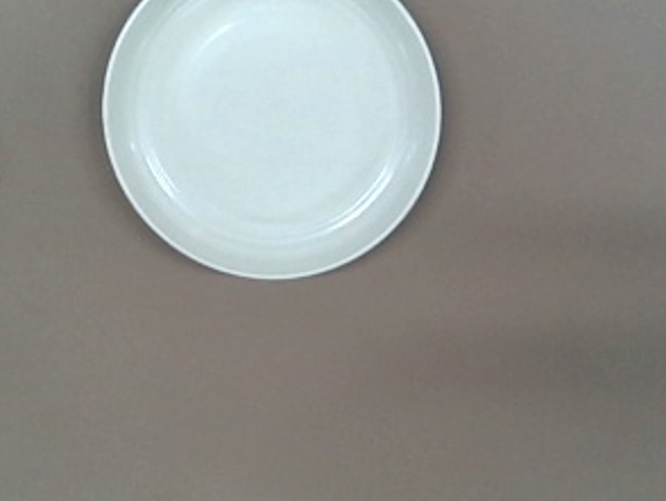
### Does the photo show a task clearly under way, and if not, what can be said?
No task is clearly under way, as nothing is seen being moved or held.

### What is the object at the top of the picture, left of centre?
It is a round, pale, glossy plate.

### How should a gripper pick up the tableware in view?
Grip it gently but securely by the rim and keep it level, as it could chip or break if dropped.

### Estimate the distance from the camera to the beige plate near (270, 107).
The beige plate near (270, 107) sits about 53.5 cm away.

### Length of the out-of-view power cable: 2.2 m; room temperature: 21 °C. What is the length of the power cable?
2.2 m

